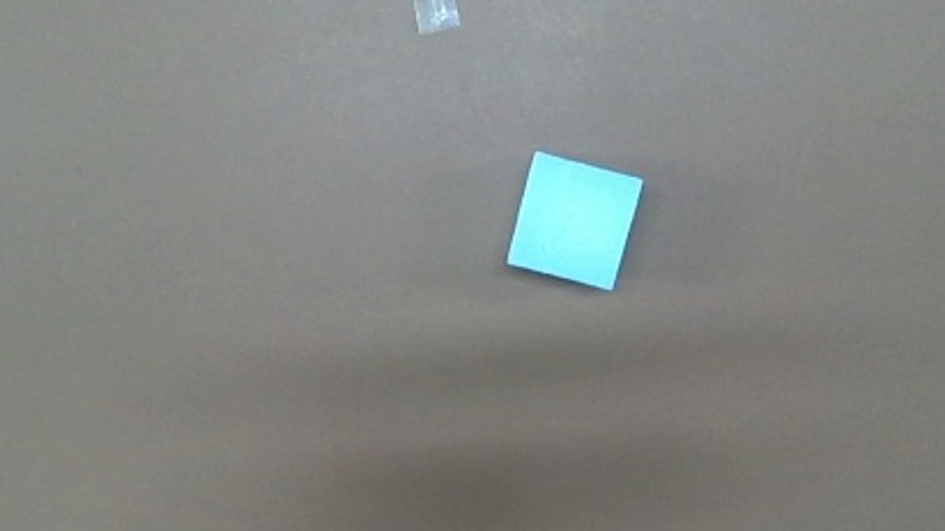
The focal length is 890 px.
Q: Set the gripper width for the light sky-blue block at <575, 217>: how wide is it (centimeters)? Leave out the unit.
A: 6.1
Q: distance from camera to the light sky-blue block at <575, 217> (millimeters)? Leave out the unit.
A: 494
